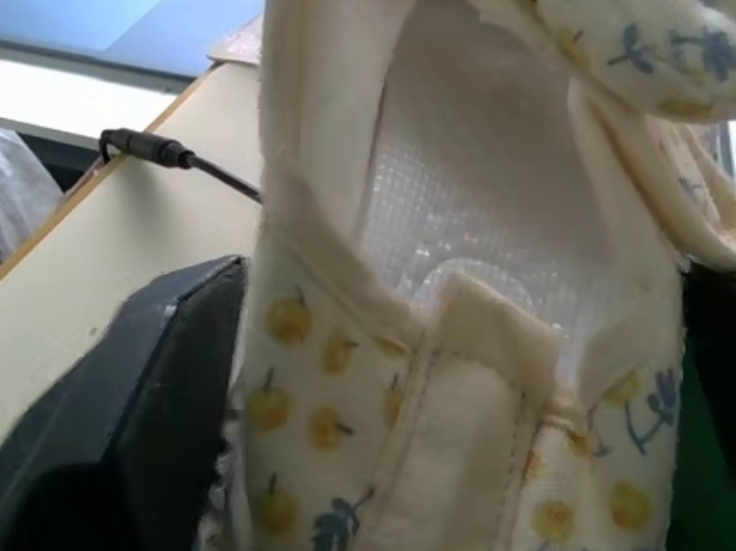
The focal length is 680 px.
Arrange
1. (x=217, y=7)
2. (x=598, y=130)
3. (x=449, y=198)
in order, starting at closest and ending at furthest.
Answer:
(x=598, y=130)
(x=449, y=198)
(x=217, y=7)

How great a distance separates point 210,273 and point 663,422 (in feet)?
0.190

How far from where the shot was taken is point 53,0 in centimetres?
45.7

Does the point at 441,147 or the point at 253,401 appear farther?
the point at 441,147

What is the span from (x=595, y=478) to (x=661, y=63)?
4.9cm

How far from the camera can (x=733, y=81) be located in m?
0.069

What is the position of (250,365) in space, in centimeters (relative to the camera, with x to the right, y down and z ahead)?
(-1.4, 1.1, 8.4)

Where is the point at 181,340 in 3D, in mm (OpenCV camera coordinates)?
(-20, 7, 73)

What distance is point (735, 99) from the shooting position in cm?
7.0

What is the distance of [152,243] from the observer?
9.33 inches

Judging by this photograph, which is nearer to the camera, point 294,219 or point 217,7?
point 294,219

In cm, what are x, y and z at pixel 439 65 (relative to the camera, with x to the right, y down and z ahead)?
(1.2, -3.5, 11.2)

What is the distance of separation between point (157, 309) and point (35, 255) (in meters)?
0.189

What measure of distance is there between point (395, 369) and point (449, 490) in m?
0.017

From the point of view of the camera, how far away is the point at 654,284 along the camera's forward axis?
0.083m

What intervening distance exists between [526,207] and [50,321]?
173mm

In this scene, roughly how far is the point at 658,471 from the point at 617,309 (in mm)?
21

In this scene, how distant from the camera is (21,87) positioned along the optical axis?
0.402m

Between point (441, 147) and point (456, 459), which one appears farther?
point (441, 147)

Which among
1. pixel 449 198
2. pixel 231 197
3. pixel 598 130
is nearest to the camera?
pixel 598 130

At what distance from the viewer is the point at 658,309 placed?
8.2cm

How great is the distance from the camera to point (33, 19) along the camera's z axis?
17.41 inches

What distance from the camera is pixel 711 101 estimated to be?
0.230ft
